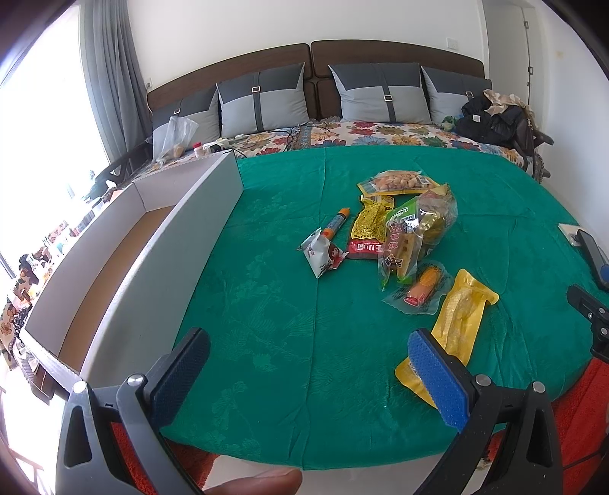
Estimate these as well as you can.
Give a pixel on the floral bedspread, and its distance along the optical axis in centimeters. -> x=380, y=137, 90.4 cm
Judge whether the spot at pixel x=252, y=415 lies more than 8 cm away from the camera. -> yes
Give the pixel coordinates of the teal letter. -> This photo doesn't show any teal letter.
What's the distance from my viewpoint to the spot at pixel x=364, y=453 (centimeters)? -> ~14.3 cm
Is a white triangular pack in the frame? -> yes
